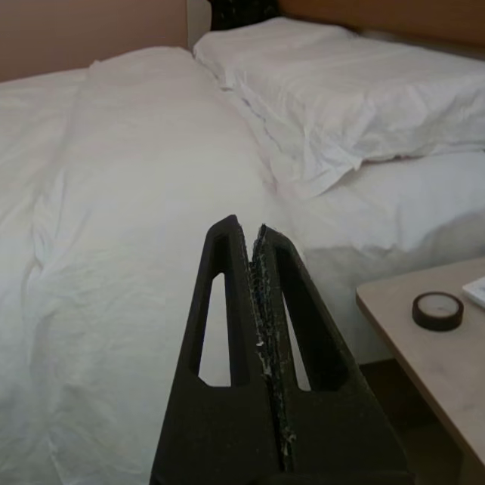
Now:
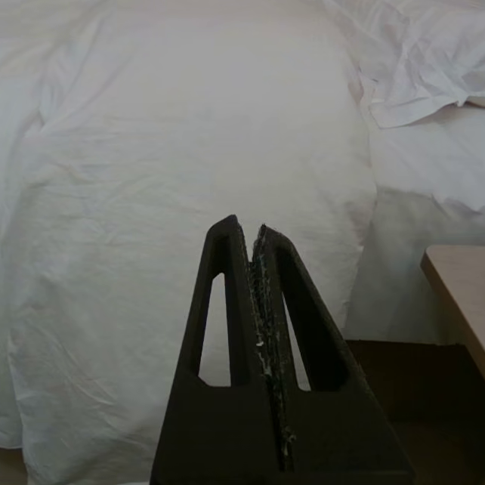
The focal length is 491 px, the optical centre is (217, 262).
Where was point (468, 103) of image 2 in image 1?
[365, 163]
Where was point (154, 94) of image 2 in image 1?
[120, 226]
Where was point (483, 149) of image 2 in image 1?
[382, 200]
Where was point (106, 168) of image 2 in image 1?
[97, 290]
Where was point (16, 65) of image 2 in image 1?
[9, 222]
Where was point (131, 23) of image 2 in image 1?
[90, 169]
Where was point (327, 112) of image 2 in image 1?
[252, 207]
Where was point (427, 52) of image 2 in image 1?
[321, 134]
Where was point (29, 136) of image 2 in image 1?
[34, 279]
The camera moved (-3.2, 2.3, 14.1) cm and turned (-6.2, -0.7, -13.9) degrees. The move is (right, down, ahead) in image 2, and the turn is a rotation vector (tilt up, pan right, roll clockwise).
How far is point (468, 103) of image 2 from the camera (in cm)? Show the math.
Same point in image 1: (365, 163)
Lens distortion: small
Without the rotation = (365, 163) rotated by (6.2, 0.7, 13.9) degrees = (402, 147)
Parallax in x = 402 - 468 = -66 px
Pixels from centre = 402 - 217 = 185 px
Depth = (focal length · move right - pixels from centre · move ahead) / parallax = (491 · (-3.2) - 185 · 14.1) / (-66) = (-1571.2 - 2608.5) / (-66) = -4179.7 / (-66) = 63.3 cm
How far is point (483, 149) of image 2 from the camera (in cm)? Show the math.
Same point in image 1: (382, 200)
Lens distortion: small
Without the rotation = (382, 200) rotated by (6.2, 0.7, 13.9) degrees = (408, 189)
Parallax in x = 408 - 483 = -75 px
Pixels from centre = 408 - 217 = 191 px
Depth = (focal length · move right - pixels from centre · move ahead) / parallax = (491 · (-3.2) - 191 · 14.1) / (-75) = (-1571.2 - 2693.1) / (-75) = -4264.3 / (-75) = 56.9 cm
